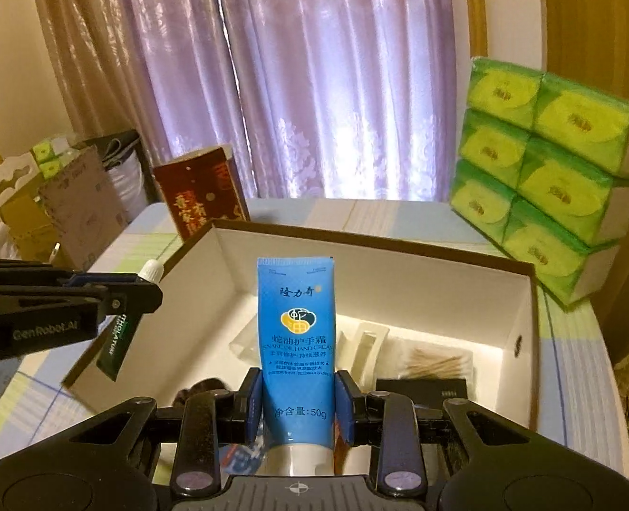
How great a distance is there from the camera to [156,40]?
1.193 metres

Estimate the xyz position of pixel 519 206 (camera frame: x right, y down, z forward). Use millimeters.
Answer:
(265, -70, 403)

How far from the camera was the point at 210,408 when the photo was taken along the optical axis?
3.24 inches

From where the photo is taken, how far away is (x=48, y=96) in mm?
1390

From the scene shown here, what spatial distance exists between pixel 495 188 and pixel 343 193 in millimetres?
1111

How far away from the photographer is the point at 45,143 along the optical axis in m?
1.065

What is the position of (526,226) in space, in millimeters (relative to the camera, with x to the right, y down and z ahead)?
(270, -43, 397)

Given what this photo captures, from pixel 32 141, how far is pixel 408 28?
71.99 inches

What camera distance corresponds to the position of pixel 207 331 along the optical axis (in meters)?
0.405

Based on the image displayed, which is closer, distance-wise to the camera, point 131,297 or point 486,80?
point 131,297

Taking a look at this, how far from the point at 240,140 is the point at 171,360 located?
1.232 m

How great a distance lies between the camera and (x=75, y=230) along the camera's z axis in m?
1.052

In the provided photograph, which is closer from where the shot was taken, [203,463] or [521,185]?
[203,463]

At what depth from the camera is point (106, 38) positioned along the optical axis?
1193mm

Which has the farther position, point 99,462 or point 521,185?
point 521,185

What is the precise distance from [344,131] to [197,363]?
119.1cm

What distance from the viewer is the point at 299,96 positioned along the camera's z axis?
4.304 ft
